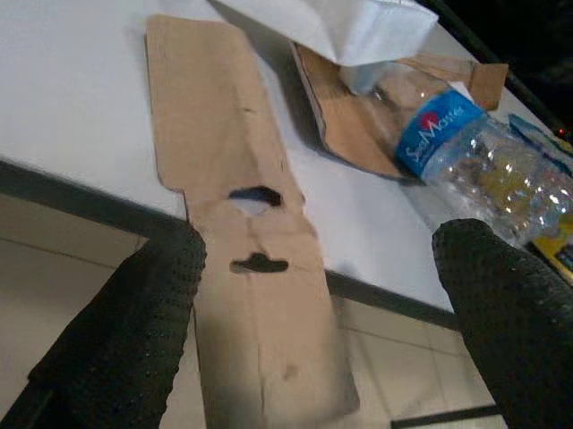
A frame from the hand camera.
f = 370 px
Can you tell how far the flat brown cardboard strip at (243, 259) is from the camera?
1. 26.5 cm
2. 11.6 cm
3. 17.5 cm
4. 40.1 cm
2. 11.6 cm
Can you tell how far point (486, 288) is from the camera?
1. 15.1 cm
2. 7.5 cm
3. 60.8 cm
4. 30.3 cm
2. 7.5 cm
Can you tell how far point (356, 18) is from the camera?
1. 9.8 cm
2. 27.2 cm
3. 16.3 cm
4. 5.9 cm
3. 16.3 cm
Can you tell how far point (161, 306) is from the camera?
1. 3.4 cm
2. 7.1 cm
2. 7.1 cm
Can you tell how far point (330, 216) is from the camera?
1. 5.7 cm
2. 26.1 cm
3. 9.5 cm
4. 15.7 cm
4. 15.7 cm
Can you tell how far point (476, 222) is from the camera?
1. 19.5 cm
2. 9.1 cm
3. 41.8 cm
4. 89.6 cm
2. 9.1 cm
